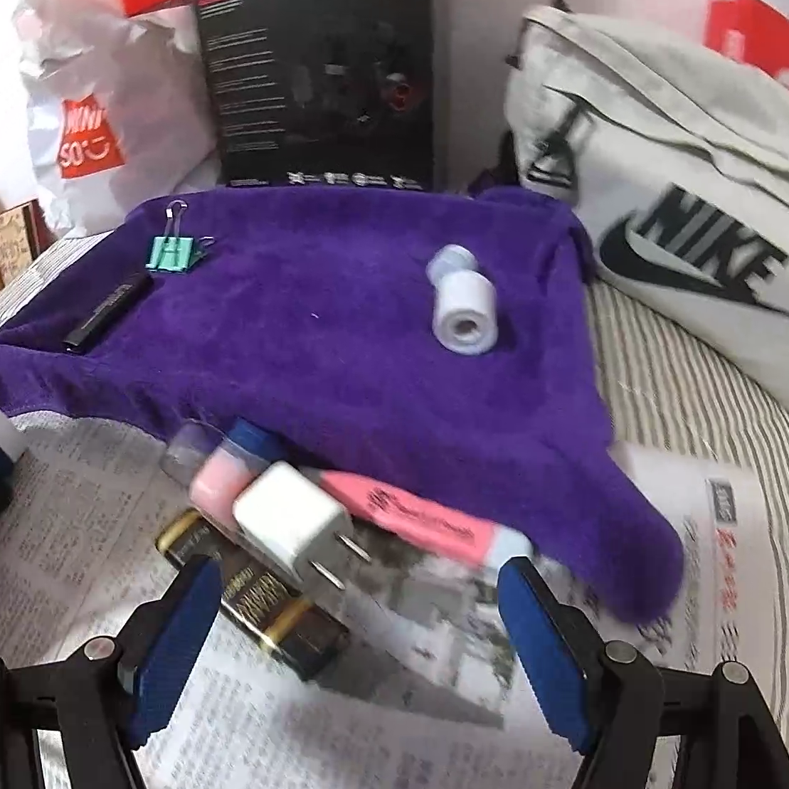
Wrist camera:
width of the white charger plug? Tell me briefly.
Approximately 27 millimeters.

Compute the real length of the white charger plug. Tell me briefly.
42 millimeters or so.

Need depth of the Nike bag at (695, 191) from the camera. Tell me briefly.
Around 155 millimeters.

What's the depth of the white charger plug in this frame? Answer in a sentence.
It's 133 millimeters away.

